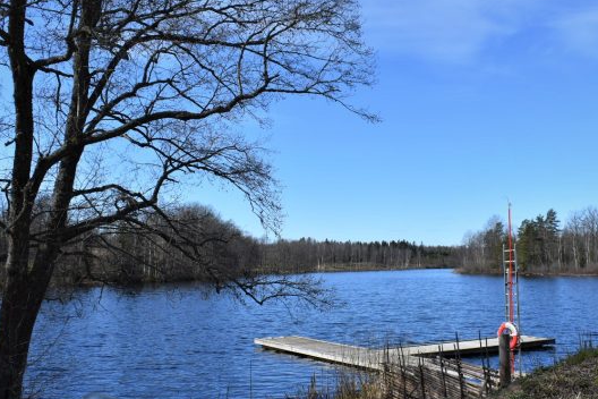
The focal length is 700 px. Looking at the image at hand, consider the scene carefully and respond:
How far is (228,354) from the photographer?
26.8m

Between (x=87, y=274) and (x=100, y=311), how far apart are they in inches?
1257

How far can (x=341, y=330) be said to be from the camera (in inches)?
1338

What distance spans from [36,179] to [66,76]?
196cm

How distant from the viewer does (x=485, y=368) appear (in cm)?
1475

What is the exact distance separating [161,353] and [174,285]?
14.6m

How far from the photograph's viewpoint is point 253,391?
1959 cm

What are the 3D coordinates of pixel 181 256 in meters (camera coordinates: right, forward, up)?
(-2.15, 12.98, -1.05)

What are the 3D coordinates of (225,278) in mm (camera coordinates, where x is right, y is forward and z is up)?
(-1307, 12613, -1411)

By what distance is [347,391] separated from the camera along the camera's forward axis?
17438mm

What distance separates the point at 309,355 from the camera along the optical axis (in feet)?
81.6

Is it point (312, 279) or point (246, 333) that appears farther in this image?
point (246, 333)

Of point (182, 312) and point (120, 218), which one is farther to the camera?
point (182, 312)

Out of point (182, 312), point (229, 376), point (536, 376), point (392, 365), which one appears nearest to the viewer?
point (536, 376)

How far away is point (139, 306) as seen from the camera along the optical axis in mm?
47411

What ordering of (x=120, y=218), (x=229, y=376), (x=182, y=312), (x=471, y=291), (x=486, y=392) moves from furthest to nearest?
(x=471, y=291) > (x=182, y=312) > (x=229, y=376) > (x=486, y=392) > (x=120, y=218)

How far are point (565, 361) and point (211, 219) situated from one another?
679 centimetres

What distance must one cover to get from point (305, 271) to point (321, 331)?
20830mm

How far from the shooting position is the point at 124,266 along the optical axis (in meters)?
13.1

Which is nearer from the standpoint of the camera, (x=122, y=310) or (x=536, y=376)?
(x=536, y=376)

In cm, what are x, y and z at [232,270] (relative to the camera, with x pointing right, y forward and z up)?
(-120, 1273, -128)

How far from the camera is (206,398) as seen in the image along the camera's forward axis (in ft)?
61.2

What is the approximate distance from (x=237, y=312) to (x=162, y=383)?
25388 mm
